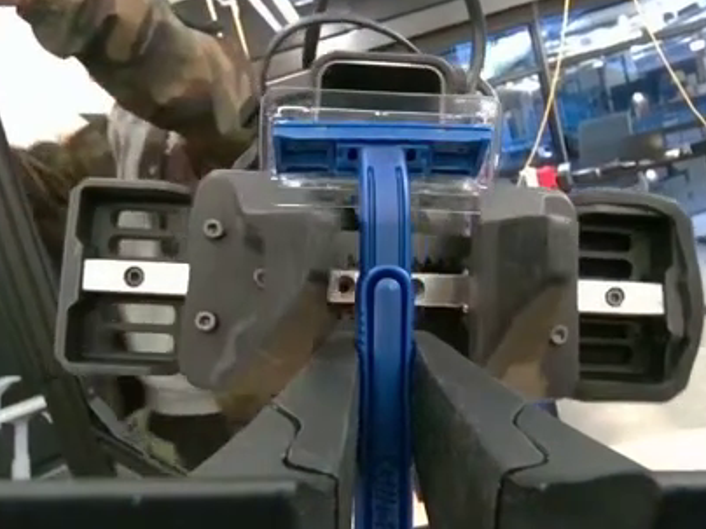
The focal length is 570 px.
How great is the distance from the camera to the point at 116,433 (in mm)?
564

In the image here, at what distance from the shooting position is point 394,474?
9.2 centimetres

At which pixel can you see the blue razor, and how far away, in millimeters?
(381, 149), 103 millimeters

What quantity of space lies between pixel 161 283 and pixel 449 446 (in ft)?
0.358

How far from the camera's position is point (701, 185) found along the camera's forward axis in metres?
4.231

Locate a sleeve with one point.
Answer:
(114, 35)

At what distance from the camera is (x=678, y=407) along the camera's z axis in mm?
2337

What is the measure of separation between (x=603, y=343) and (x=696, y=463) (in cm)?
59.8

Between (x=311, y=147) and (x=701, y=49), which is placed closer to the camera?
(x=311, y=147)

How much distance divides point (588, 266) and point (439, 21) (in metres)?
4.441

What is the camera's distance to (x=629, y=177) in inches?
166.63

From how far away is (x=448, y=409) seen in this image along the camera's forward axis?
0.255 ft

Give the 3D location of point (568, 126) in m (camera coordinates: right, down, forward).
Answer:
(1.620, -1.039, 4.316)

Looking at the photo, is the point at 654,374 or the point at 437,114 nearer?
the point at 437,114

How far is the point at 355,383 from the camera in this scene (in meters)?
0.085

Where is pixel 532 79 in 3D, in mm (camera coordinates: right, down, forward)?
(1328, -1376, 4257)

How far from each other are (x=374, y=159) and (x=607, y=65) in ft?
15.596

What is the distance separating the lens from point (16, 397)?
2203mm

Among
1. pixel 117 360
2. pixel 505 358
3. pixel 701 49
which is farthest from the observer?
pixel 701 49
